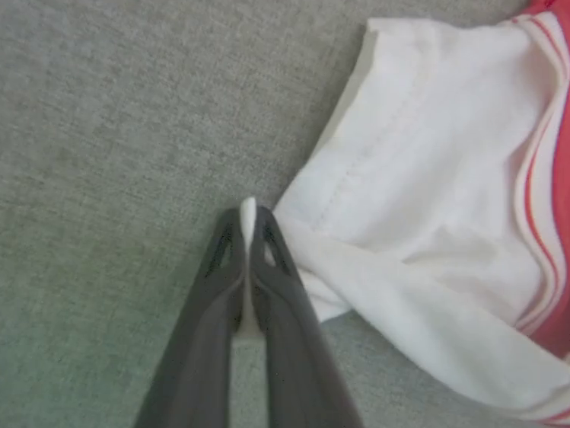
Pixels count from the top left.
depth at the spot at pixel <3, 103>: 76 mm
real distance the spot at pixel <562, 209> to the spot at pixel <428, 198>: 58 mm
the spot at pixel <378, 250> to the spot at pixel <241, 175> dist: 44 mm
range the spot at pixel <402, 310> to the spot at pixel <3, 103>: 111 mm
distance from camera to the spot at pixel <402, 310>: 104 mm
